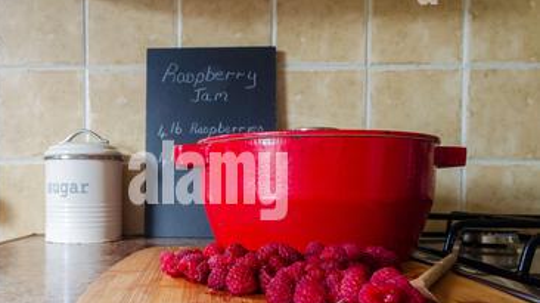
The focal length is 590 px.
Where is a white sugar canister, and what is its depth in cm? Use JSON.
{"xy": [83, 191], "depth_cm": 91.7}
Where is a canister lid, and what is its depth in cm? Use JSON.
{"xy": [83, 148], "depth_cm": 90.9}
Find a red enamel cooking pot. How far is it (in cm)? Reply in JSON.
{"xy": [319, 185], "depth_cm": 65.8}
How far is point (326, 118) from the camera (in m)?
1.018
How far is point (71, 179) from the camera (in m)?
0.908
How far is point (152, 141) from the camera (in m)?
1.022
